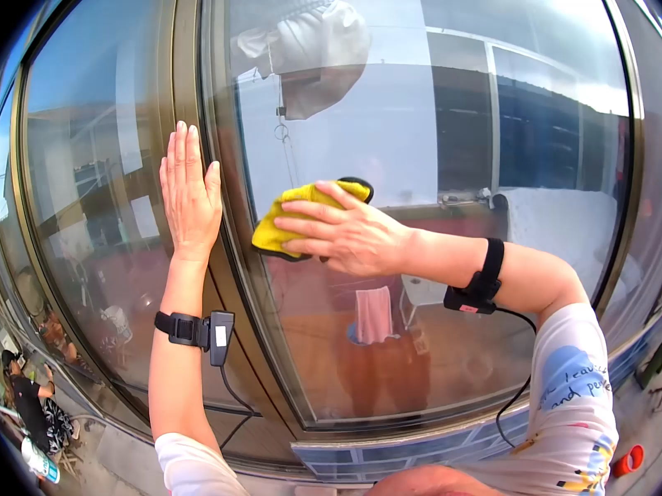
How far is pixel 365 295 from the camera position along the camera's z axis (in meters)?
1.269

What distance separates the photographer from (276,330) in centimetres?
44.9

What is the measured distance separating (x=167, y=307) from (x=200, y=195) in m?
0.134

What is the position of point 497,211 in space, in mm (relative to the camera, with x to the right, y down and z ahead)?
(1120, -253, 1451)

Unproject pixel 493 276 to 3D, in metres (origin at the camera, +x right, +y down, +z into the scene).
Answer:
(0.177, 0.031, 0.236)

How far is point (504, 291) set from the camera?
233 millimetres

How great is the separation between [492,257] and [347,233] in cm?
17.1

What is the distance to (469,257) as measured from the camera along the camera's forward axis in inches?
9.84

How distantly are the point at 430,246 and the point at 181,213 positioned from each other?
0.942 feet

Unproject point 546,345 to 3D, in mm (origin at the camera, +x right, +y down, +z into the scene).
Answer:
(216, 99, 174)

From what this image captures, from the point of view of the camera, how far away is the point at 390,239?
0.942 ft

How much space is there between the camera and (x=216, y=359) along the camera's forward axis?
0.265m

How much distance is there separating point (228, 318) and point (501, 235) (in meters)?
1.742

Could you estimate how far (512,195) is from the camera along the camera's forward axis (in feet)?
4.627

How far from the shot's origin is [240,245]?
36.9 cm

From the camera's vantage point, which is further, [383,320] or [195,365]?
[383,320]

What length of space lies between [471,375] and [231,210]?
4.993ft

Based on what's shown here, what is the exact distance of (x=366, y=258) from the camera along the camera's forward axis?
0.297 meters

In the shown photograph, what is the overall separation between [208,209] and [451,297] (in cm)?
31.7
